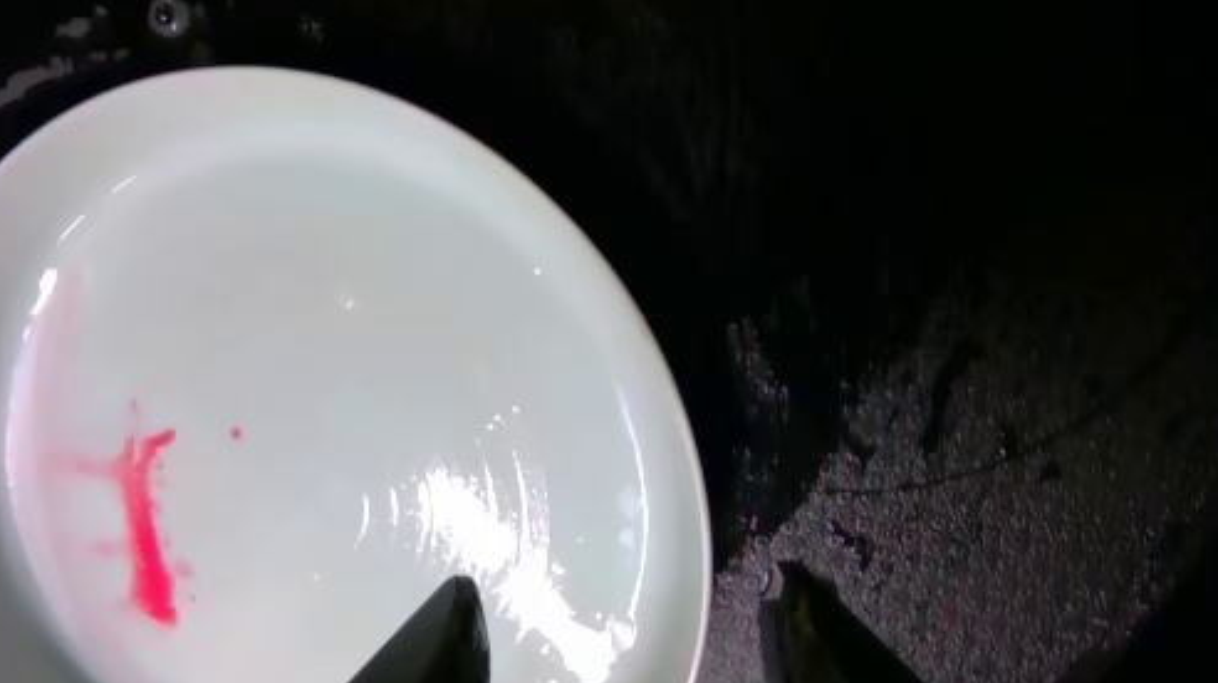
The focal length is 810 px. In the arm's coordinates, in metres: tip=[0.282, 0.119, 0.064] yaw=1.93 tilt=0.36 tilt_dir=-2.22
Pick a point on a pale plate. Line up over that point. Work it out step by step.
Pale plate: at (251, 270)
Going straight down, the gripper lands at: (666, 486)
Offset right in the image ≈ -0.090 m
Offset up in the image ≈ 0.040 m
Image right, in the arm's axes = (cos(yaw), sin(yaw)) = (cos(1.93), sin(1.93)) = (-0.352, 0.936)
Image up, in the arm's axes = (-sin(yaw), cos(yaw)) = (-0.936, -0.352)
Move = offset right × image right + offset up × image up = -0.090 × (-0.352, 0.936) + 0.040 × (-0.936, -0.352) = (-0.006, -0.098) m
Target = tip + move = (0.282, 0.119) + (-0.006, -0.098) = (0.276, 0.021) m
Distance to move = √((-0.006)² + (-0.098)²) = 0.098 m
Already lined up (within 0.02 m)? 0.098 ≥ 0.02, so no
